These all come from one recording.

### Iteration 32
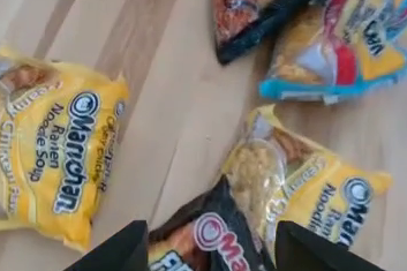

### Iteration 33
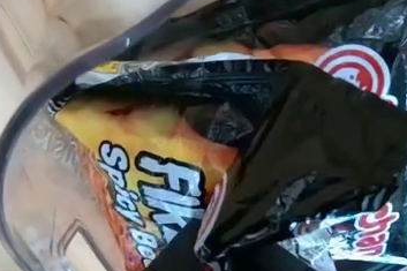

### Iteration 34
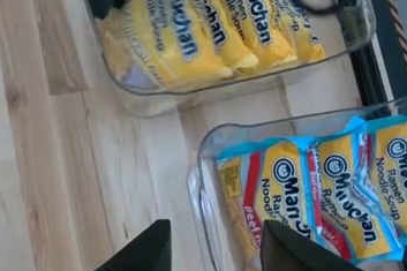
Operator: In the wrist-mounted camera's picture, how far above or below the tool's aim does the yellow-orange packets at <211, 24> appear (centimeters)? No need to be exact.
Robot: 6 cm up
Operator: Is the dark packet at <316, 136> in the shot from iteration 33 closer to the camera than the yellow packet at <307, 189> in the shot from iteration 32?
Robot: yes
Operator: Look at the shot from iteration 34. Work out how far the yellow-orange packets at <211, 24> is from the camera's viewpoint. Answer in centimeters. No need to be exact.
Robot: 35 cm
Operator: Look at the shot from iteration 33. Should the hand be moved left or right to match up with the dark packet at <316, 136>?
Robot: right
